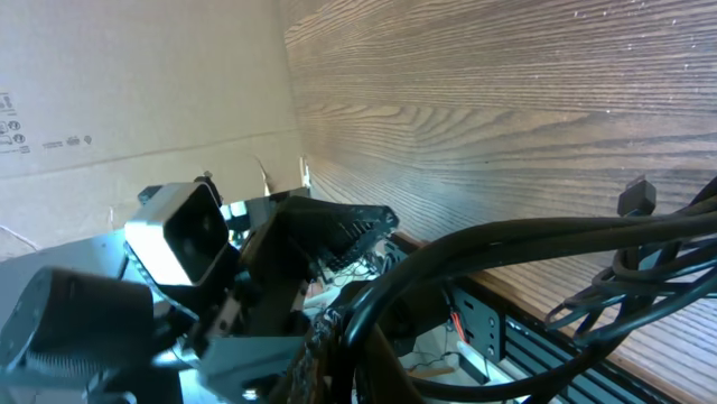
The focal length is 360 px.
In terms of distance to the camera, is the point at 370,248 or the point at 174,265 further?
the point at 370,248

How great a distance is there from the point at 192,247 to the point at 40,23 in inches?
29.67

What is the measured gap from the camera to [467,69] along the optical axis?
0.363 metres

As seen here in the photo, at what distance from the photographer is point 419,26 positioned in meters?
0.411

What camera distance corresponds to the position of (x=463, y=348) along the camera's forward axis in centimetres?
45.1

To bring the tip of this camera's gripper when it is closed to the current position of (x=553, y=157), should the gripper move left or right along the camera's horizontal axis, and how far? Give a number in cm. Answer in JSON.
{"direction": "right", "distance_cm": 16.6}

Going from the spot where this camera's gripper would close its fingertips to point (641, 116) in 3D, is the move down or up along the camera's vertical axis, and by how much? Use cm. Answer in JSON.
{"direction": "up", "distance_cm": 9.0}

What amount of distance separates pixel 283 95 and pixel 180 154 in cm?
27.3

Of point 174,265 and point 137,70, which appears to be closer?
point 174,265

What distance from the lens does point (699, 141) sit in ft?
0.705

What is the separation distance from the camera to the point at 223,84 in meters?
0.816

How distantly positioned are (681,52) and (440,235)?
1.010ft

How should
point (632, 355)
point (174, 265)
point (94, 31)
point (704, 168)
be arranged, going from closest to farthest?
point (174, 265) → point (704, 168) → point (632, 355) → point (94, 31)

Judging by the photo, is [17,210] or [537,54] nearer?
[537,54]

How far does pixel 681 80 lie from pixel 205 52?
812mm

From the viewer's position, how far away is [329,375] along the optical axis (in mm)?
63

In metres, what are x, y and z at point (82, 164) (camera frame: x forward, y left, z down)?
(0.728, 0.552, -0.072)

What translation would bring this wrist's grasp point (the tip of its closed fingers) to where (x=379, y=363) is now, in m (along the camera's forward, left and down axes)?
(-0.029, -0.005, -0.005)

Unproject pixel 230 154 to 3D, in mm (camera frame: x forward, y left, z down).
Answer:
(854, 294, -108)

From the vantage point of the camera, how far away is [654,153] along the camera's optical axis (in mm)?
237

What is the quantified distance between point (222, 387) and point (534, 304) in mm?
311

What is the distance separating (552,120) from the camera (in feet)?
0.969

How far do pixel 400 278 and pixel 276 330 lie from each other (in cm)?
16.4

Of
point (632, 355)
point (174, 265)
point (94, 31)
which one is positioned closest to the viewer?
point (174, 265)

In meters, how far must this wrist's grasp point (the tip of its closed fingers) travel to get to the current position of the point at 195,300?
0.142

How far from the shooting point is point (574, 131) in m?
0.281

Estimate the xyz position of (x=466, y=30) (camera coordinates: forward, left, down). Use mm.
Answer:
(353, -108, -165)
